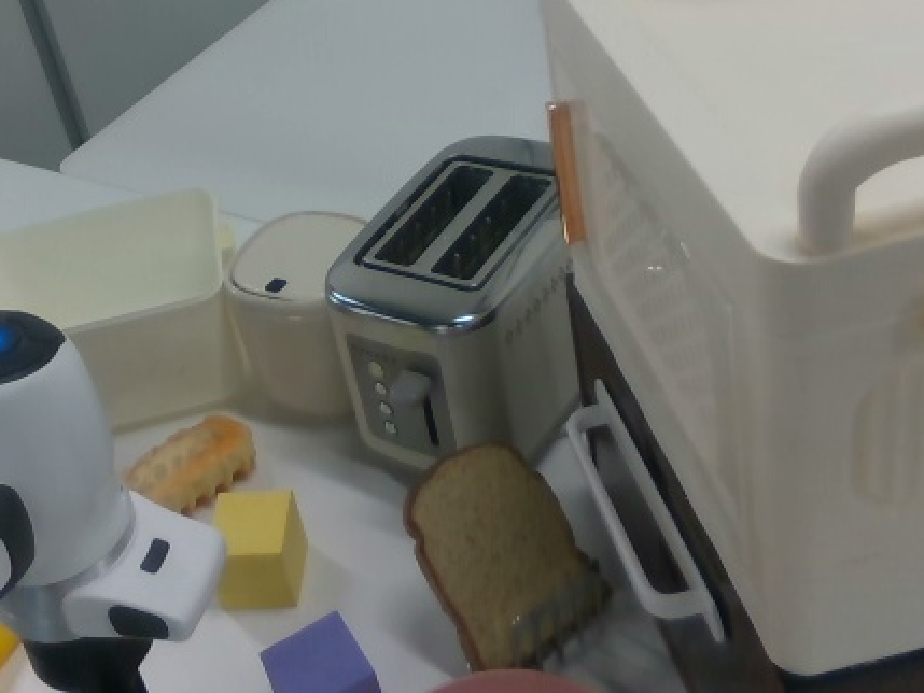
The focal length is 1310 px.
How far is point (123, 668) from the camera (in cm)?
73.2
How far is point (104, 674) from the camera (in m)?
0.727
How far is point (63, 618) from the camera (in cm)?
68.5
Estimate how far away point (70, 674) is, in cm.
72.2
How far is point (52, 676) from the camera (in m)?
0.728
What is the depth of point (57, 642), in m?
0.713
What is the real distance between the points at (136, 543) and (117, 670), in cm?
8.6
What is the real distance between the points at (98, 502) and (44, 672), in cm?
13.1
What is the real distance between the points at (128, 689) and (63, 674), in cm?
4.0
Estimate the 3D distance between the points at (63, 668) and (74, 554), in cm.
9.4
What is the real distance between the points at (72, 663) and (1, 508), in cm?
14.8
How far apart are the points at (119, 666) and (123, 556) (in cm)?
8.1
